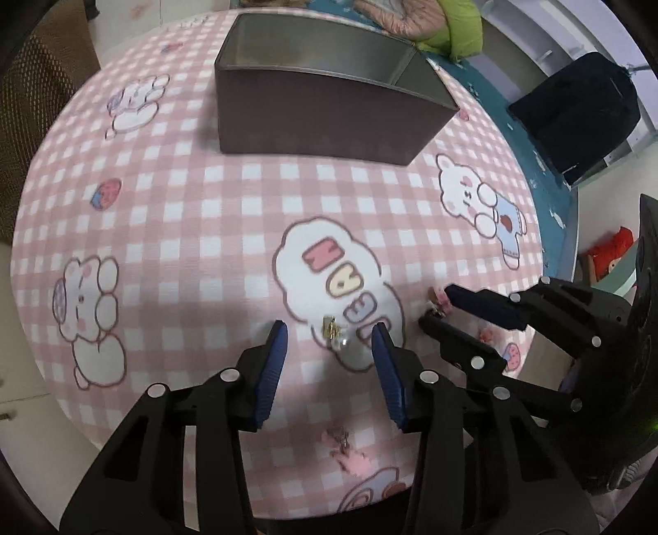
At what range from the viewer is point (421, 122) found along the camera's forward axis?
5.20 inches

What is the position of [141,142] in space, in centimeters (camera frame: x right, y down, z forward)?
(-13.4, -8.7, 12.6)

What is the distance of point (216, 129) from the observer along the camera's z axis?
0.475ft

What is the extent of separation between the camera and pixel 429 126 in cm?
13.6

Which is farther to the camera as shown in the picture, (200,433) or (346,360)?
(346,360)

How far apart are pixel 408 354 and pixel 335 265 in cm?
6.7

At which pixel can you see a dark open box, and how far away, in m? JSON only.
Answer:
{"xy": [329, 102], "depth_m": 0.114}

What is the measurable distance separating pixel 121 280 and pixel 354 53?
9.20 inches

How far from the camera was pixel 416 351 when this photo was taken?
144 mm

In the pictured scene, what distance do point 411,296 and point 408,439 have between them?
9.5cm

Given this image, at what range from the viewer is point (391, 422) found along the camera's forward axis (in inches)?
5.04

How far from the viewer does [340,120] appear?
0.129 m

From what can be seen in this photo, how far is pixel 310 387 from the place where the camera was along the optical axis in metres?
0.122

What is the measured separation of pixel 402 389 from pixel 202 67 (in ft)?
0.911

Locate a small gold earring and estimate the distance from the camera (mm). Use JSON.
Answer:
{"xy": [332, 329], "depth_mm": 134}

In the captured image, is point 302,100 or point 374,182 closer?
point 302,100

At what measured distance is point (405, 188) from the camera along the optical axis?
0.573 feet

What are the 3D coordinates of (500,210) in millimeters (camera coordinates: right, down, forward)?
(172, -55, 208)

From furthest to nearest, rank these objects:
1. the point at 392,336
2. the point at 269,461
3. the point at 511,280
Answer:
1. the point at 511,280
2. the point at 392,336
3. the point at 269,461
